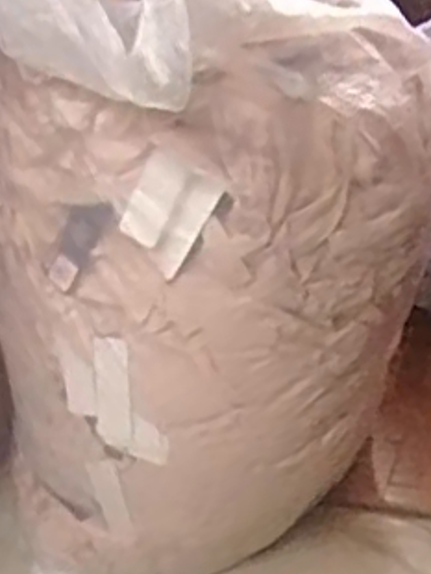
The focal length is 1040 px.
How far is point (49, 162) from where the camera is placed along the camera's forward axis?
1.150 m

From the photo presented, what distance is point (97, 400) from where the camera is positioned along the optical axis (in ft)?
3.887

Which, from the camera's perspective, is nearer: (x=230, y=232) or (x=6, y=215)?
(x=230, y=232)

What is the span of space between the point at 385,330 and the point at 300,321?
0.413 feet

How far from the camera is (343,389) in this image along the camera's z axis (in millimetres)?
1137

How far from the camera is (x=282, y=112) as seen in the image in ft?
3.323

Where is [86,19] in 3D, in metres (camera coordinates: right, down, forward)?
(-0.104, -0.216, 0.853)

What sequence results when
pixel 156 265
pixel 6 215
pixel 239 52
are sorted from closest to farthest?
1. pixel 239 52
2. pixel 156 265
3. pixel 6 215

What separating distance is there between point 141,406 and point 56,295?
6.46 inches

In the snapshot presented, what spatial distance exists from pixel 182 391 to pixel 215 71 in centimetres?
33.7

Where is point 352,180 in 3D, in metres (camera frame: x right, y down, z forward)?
(0.138, -0.107, 1.040)

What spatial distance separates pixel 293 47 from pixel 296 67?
26mm

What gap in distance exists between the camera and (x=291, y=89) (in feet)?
3.203

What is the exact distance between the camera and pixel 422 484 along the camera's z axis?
1387mm

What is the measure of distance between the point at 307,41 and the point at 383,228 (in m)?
0.204

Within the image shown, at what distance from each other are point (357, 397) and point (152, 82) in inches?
19.03

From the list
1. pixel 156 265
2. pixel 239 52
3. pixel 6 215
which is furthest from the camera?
pixel 6 215

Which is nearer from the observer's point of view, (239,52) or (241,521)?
(239,52)

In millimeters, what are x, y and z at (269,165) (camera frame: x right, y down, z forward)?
(52, -117, 1004)

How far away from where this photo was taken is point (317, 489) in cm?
121.2

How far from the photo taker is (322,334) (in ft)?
3.553

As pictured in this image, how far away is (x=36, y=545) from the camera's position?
1.342m
